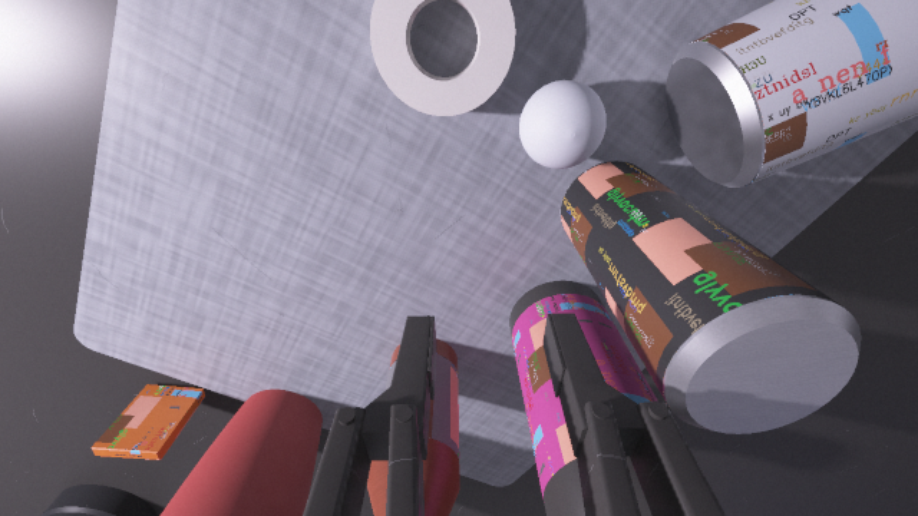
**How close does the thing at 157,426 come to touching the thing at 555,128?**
29.5 cm

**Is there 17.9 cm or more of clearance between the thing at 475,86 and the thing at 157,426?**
yes

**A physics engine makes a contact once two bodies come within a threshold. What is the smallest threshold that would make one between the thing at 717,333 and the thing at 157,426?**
29.2 cm

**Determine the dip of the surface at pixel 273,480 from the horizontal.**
85 degrees

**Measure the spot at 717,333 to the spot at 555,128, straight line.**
10.3 cm

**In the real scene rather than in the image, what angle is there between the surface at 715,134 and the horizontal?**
90 degrees

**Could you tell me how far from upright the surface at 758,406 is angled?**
90 degrees

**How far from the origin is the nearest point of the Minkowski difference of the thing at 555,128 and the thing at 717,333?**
1.4 cm

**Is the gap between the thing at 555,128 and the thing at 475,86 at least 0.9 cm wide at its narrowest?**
yes

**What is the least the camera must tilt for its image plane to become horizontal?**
30 degrees

